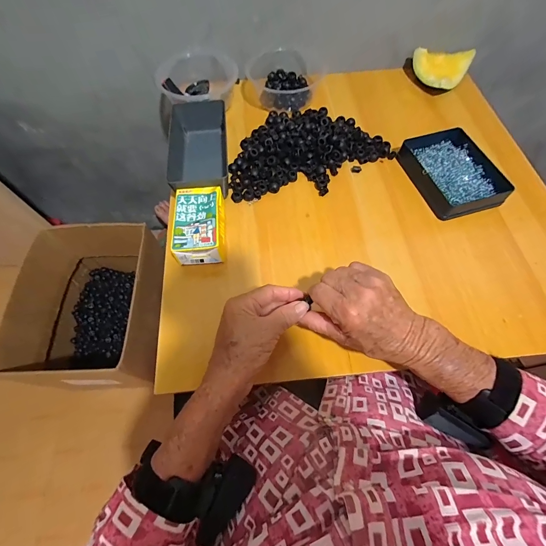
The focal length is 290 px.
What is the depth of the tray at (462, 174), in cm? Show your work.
Edges: (425, 134), (480, 211)
Real size ≈ 14.7 cm
Size in pixels = sqrt((480 - 425)^2 + (211 - 134)^2) = 95 px
Depth = focal length * real size / size in pixels = 290 * 14.7 / 95 = 44.9 cm
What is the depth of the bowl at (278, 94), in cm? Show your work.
Edges: (245, 75), (321, 75)
Real size ≈ 14.6 cm
Size in pixels = 321 - 245 = 76 px
Depth = focal length * real size / size in pixels = 290 * 14.6 / 76 = 55.7 cm
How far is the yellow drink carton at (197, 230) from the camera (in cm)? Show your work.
Edges: (197, 187), (197, 265)
Real size ≈ 10.9 cm
Size in pixels = 265 - 187 = 78 px
Depth = focal length * real size / size in pixels = 290 * 10.9 / 78 = 40.5 cm
